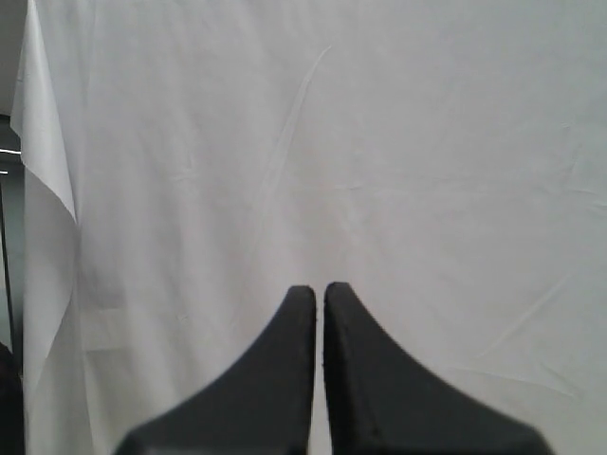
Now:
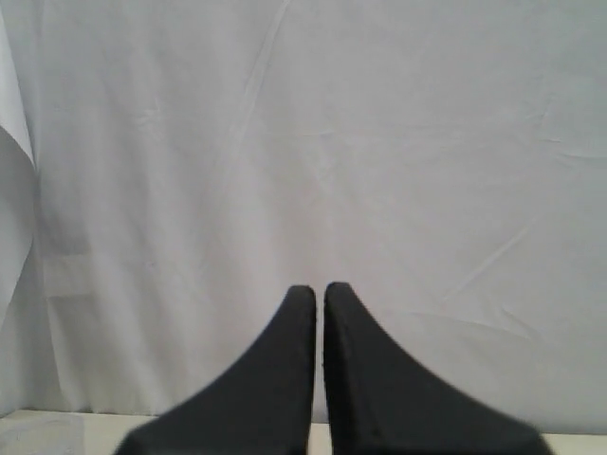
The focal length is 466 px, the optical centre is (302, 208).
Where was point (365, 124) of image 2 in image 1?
[393, 178]
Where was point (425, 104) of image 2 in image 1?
[452, 157]
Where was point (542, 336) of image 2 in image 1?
[586, 394]
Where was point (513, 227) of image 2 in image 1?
[549, 280]
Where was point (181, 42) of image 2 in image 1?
[215, 104]
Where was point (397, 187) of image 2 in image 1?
[427, 239]
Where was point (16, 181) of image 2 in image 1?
[59, 238]
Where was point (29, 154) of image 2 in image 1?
[72, 212]
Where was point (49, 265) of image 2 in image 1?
[87, 319]
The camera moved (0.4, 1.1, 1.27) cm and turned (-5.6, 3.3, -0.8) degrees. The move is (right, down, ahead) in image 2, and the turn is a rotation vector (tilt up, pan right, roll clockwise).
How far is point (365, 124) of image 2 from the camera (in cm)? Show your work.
In image 1: (393, 178)
Lens distortion: small
With the camera's turn undone = (393, 178) rotated by (5.6, -3.3, 0.8) degrees = (367, 133)
Parallax in y = 133 - 124 = 9 px, too small to triangulate
Depth ≈ 69.2 cm
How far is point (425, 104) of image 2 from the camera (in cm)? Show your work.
In image 1: (452, 157)
Lens distortion: small
With the camera's turn undone = (452, 157) rotated by (5.6, -3.3, 0.8) degrees = (426, 113)
Parallax in y = 113 - 104 = 9 px, too small to triangulate
Depth ≈ 67.0 cm
